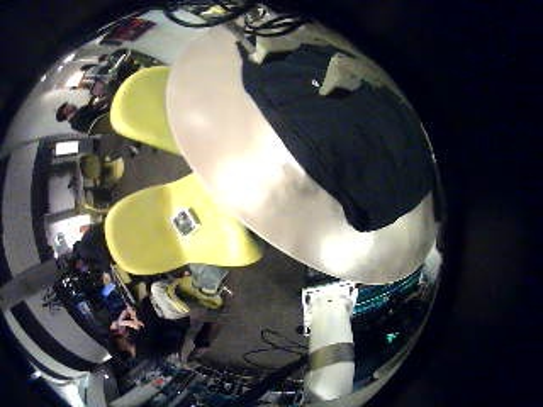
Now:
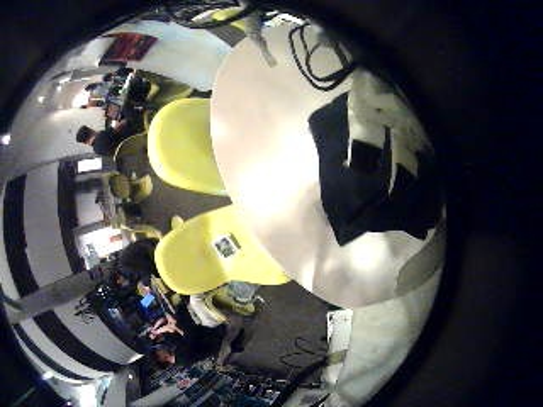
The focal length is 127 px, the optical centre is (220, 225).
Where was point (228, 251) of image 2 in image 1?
[187, 228]
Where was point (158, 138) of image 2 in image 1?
[123, 97]
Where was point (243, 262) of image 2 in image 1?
[203, 239]
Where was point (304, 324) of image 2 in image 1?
[273, 317]
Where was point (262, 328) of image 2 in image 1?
[229, 321]
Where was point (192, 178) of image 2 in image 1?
[145, 130]
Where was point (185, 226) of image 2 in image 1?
[140, 196]
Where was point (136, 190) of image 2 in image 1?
[107, 173]
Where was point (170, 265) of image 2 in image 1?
[119, 238]
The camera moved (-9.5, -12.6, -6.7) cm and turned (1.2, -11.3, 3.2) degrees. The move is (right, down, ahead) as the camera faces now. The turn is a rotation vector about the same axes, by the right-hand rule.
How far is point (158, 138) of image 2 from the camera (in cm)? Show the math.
Same point in image 1: (123, 97)
Lens distortion: too large to triangulate
Depth by eye ≈ 36.8 cm
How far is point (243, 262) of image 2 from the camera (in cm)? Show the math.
Same point in image 1: (203, 239)
Lens distortion: small
Corrected for the turn = (203, 239) rotated by (-1.2, 11.3, -3.2) degrees = (229, 242)
Disparity in y = 242 - 262 = -20 px
Pixels from centre = 242 - 225 = 17 px
Depth = (focal length * move down - pixels from centre * move ahead) / disparity = (127 * (-12.6) - 17 * (-6.7)) / (-20) = (-1600.2 - (-113.9)) / (-20) = -1486.3 / (-20) = 74.3 cm
